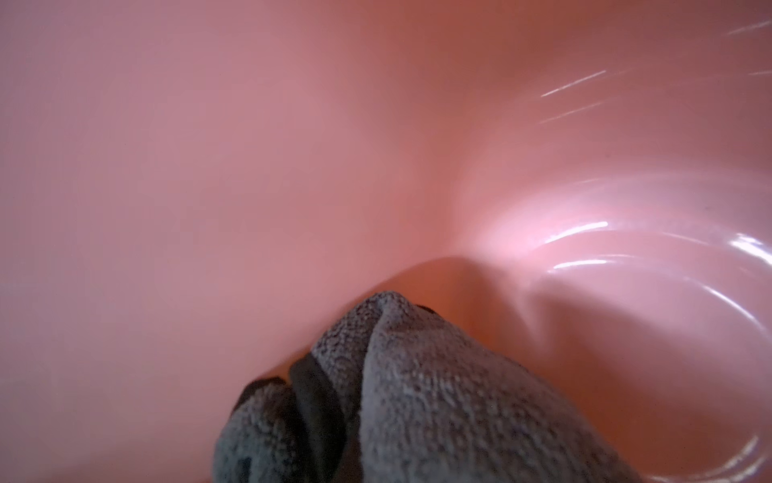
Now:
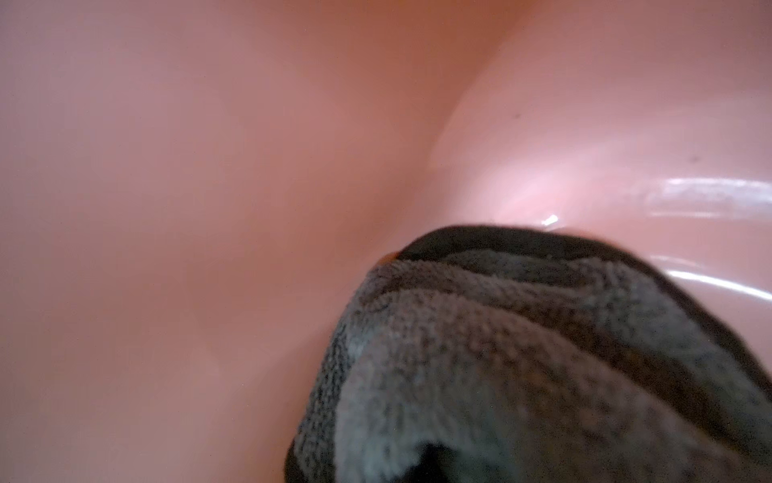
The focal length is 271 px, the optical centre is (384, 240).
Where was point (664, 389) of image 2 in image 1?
moved
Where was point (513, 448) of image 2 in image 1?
out of view
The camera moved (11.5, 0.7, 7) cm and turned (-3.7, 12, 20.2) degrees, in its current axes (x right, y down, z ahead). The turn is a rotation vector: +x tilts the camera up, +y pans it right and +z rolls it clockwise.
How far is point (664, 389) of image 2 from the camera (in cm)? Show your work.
Match in image 1: it moved, so can't triangulate
Estimated depth ≈ 7.0 cm
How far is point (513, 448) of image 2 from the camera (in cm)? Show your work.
Match in image 1: out of view, so can't triangulate
Estimated depth ≈ 6.8 cm
